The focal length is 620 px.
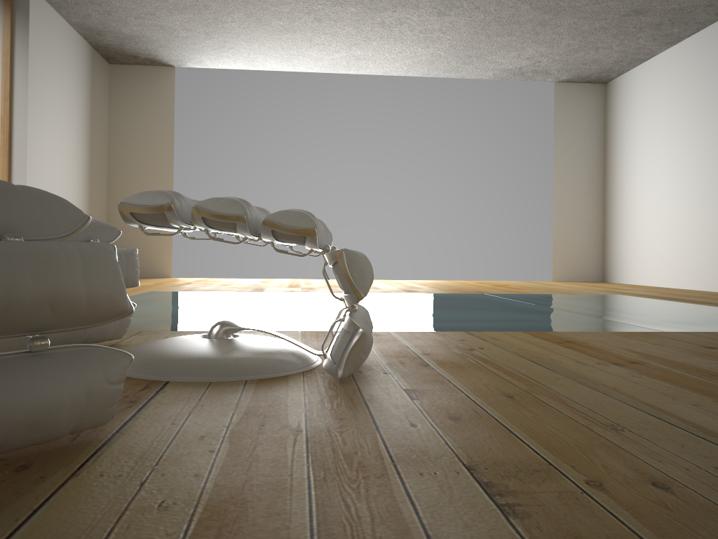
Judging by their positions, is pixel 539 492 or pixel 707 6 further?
pixel 707 6

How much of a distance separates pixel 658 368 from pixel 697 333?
3.16ft

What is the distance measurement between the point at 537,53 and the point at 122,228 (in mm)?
4994

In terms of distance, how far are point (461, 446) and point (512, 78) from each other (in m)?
7.21

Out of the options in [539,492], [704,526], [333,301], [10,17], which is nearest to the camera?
[704,526]

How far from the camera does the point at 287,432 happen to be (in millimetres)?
998

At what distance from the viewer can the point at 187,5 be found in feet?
17.8

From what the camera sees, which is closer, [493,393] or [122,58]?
[493,393]

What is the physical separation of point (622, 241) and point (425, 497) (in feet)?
23.5

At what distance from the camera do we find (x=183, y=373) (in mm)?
1400

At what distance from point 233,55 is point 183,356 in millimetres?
5908

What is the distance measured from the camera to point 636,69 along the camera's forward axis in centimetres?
699

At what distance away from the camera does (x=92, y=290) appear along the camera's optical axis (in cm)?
90

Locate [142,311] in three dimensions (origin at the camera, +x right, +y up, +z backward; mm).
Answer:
(-1044, -295, -2999)

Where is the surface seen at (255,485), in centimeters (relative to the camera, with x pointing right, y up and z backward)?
(-13, -29, -77)

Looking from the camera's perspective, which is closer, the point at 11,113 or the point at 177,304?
the point at 177,304

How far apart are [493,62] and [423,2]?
73.0 inches

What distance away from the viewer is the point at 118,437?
0.96m

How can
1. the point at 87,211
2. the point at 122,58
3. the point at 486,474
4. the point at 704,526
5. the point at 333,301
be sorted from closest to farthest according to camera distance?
the point at 704,526 < the point at 486,474 < the point at 333,301 < the point at 87,211 < the point at 122,58

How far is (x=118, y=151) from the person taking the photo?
23.5 ft

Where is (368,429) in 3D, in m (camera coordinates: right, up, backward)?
(0.02, -0.29, -1.02)

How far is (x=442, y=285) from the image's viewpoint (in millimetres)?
6081

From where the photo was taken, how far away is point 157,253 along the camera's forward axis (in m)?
7.18
